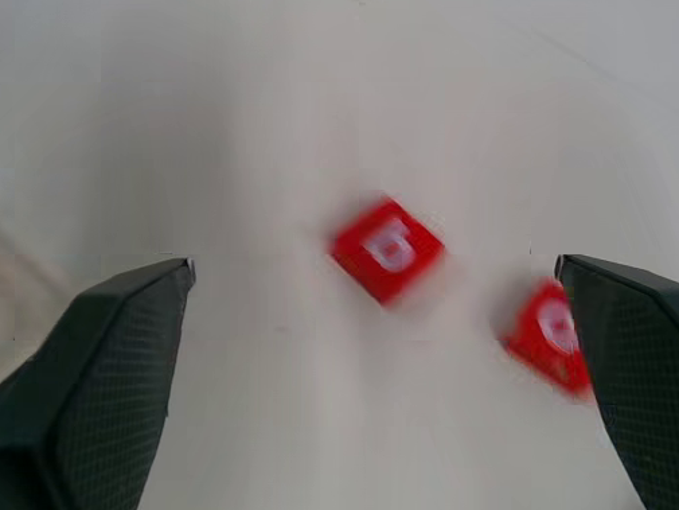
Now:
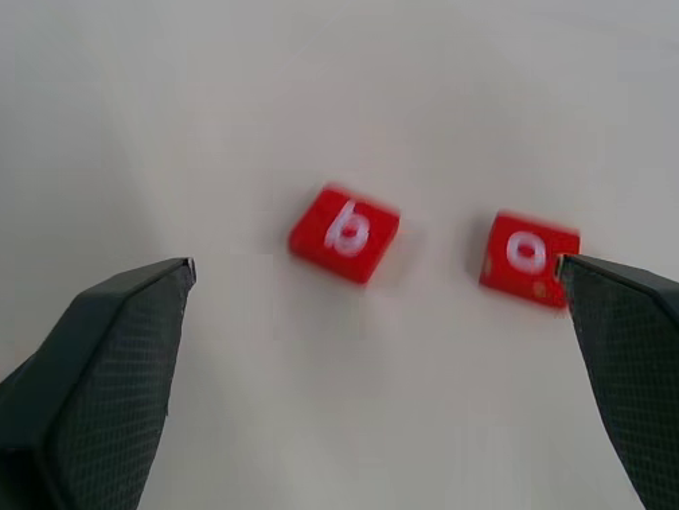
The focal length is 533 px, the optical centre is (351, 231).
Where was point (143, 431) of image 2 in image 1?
on the gripper
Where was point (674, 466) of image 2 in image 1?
on the gripper
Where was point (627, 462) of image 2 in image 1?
on the gripper
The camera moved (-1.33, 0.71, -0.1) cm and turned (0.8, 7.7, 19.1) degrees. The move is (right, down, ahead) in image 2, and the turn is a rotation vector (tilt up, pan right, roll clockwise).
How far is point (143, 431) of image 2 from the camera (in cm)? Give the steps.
Same point in image 1: it moves with the camera, so can't triangulate
Estimated depth ≈ 7.7 cm
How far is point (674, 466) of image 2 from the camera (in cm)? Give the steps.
Same point in image 1: it moves with the camera, so can't triangulate
Estimated depth ≈ 6.8 cm
